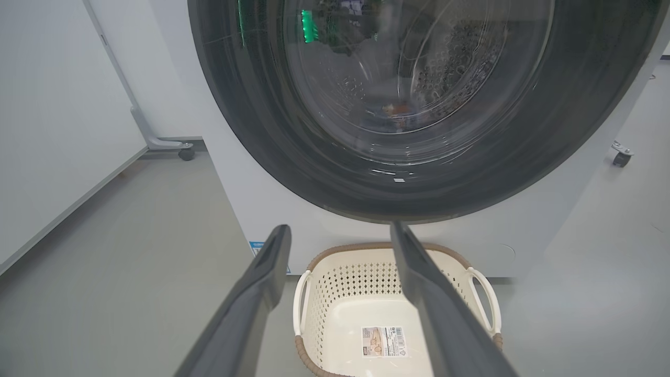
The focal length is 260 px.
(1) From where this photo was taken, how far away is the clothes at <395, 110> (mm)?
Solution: 354 mm
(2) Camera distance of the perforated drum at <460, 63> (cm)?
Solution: 30.9 cm
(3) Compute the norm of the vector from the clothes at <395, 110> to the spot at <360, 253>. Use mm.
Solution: 259 mm
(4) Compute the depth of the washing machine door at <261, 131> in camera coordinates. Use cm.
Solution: 33.1 cm
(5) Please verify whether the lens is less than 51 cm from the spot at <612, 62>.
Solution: Yes
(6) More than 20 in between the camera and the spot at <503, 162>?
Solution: No
